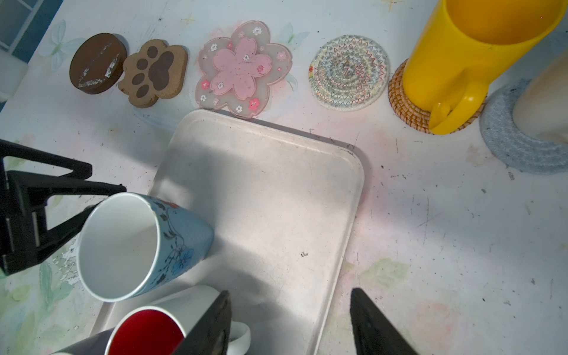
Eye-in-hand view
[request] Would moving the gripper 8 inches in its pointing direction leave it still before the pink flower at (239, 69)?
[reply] Yes
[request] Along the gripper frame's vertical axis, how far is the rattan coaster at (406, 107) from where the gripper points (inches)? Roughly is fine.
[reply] Up 2 inches
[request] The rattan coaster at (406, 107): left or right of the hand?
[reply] Right
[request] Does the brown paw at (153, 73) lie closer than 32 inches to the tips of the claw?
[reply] Yes
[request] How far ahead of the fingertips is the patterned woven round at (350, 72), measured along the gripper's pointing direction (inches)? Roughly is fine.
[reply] Approximately 10 inches
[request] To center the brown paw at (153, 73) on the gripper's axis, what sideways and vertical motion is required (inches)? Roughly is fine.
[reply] Left 9 inches, then up 4 inches
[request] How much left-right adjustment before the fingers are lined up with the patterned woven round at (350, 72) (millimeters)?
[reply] Right 88 millimeters
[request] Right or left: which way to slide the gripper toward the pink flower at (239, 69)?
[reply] Left
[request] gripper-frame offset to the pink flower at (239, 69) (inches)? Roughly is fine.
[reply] Left 3 inches, then up 4 inches, then forward 11 inches
